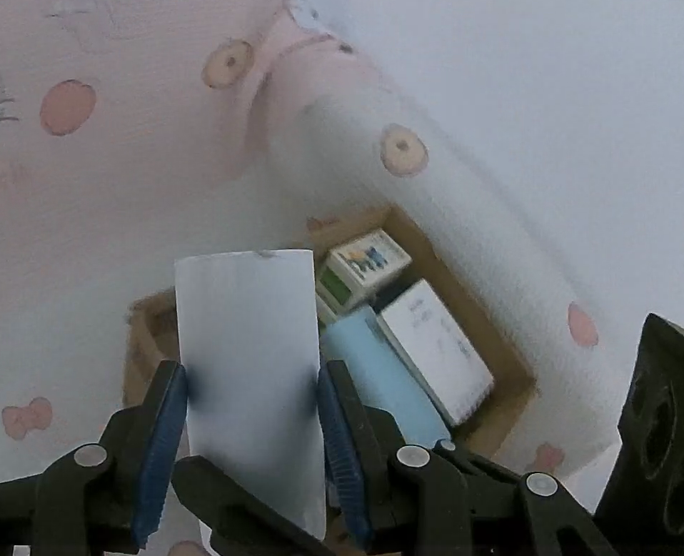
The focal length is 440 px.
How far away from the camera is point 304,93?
50.4cm

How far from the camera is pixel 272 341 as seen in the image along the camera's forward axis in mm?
118

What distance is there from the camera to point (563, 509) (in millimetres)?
70

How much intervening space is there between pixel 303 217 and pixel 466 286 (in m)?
0.250

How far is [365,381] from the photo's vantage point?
369 mm

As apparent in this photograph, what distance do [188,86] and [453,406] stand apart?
421mm

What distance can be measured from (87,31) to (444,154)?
0.391m

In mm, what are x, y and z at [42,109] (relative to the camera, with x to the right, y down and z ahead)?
(-290, -168, 337)

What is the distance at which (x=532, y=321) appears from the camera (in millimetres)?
384

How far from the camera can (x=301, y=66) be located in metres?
0.487

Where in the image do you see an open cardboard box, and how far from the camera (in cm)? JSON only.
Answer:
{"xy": [498, 350], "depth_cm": 38.9}

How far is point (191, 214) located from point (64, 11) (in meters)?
0.295

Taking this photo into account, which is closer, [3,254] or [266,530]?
[266,530]

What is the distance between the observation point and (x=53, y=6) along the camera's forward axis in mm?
279

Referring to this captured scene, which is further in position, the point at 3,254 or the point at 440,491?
the point at 3,254

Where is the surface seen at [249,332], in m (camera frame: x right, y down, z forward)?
(-0.025, 0.015, 0.117)

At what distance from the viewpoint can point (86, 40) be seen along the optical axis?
0.324 m

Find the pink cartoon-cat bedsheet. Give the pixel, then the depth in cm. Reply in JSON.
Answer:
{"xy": [56, 0], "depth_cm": 27.5}

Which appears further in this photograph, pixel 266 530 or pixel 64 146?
pixel 64 146
